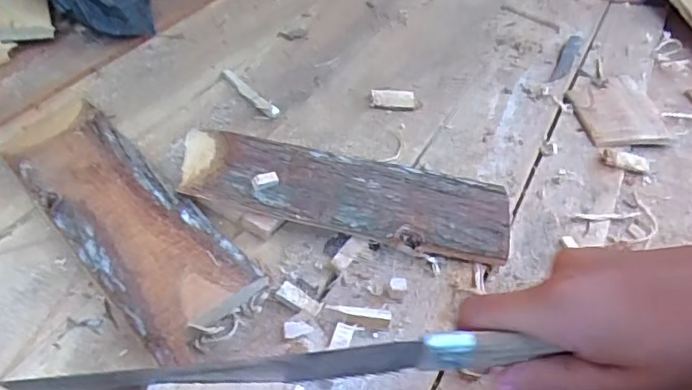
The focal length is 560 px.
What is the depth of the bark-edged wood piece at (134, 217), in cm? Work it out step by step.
Endpoints: (23, 130), (215, 323)
Real size ≈ 19.5 cm
Size in the image = √((215 − 23)² + (323 − 130)²) = 272 px
Depth = focal length × real size ÷ size in the image = 560 × 19.5 ÷ 272 = 40.1 cm
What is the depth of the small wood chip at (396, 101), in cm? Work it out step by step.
Endpoints: (369, 98), (416, 101)
Real size ≈ 4.5 cm
Size in the image = √((416 − 369)² + (101 − 98)²) = 47 px
Depth = focal length × real size ÷ size in the image = 560 × 4.5 ÷ 47 = 53.6 cm
